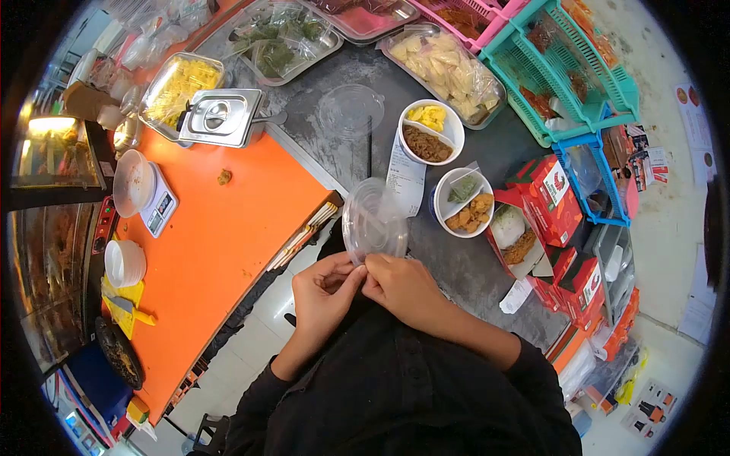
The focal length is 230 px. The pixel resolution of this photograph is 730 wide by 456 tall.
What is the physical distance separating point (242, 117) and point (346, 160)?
22.3cm

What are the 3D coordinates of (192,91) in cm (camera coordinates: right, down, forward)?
(-41.0, -34.0, 35.9)

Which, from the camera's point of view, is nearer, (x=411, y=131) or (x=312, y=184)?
(x=411, y=131)

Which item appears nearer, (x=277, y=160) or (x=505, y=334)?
(x=505, y=334)

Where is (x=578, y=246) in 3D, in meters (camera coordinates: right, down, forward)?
(0.682, 0.038, 0.509)

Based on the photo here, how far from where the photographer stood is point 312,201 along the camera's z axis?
45.8 centimetres

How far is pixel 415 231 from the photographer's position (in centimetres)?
47.9

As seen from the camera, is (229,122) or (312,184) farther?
(312,184)

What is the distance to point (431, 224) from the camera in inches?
18.87

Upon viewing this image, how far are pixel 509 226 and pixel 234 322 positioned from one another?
137.4 cm

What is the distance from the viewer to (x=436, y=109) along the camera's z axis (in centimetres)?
38.5

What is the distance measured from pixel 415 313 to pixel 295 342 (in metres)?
0.145

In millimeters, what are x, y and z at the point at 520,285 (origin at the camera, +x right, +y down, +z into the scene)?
(411, 135, 507)

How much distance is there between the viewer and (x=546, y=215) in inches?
14.92

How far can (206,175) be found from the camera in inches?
17.12

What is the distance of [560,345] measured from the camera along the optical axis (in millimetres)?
543

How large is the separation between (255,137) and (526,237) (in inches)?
24.89

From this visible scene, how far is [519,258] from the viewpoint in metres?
0.450

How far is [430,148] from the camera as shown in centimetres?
40.9

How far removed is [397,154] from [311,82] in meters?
0.254

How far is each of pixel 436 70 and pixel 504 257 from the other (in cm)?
43.7

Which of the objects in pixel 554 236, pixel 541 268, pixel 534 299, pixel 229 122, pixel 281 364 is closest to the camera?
pixel 281 364

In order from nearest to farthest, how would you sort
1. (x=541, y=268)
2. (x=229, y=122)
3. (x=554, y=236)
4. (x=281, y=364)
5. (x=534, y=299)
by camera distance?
1. (x=281, y=364)
2. (x=229, y=122)
3. (x=554, y=236)
4. (x=541, y=268)
5. (x=534, y=299)
